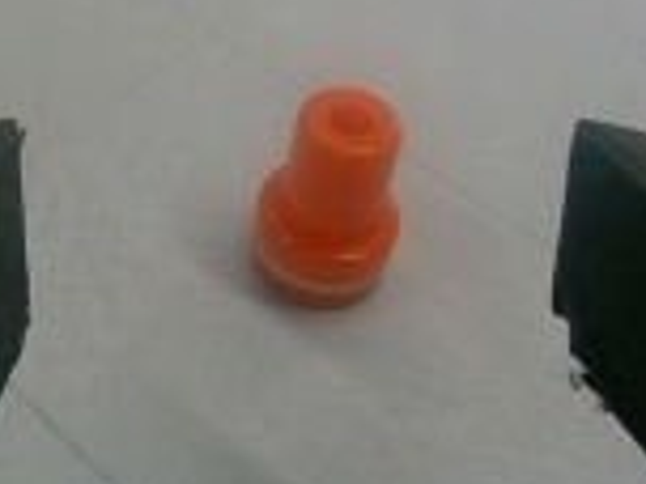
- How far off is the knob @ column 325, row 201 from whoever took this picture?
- 15.8 centimetres
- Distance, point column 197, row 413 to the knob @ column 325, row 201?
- 4.2 centimetres
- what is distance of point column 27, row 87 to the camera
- 19.8 centimetres
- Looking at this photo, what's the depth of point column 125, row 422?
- 15.6 centimetres
